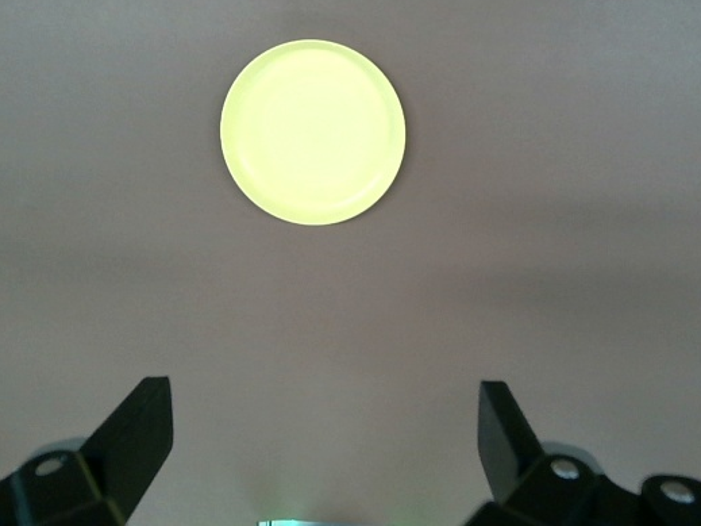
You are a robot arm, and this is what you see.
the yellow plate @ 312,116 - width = 18 cm
